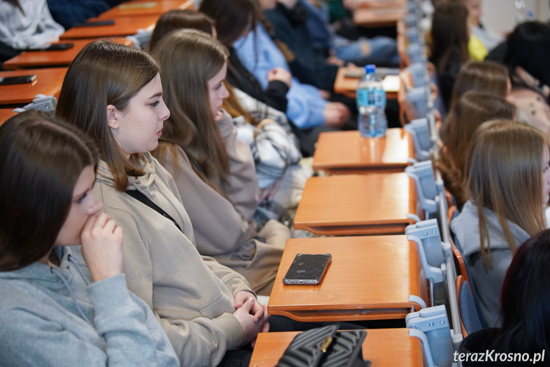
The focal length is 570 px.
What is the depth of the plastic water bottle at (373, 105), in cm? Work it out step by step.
Endpoints: (369, 64), (373, 137)
Actual size ≈ 37.6 cm
Size in pixels = √((373 - 369)² + (137 - 64)²) = 73 px
Depth = focal length × actual size / size in pixels = 570 × 37.6 / 73 = 293.6 cm
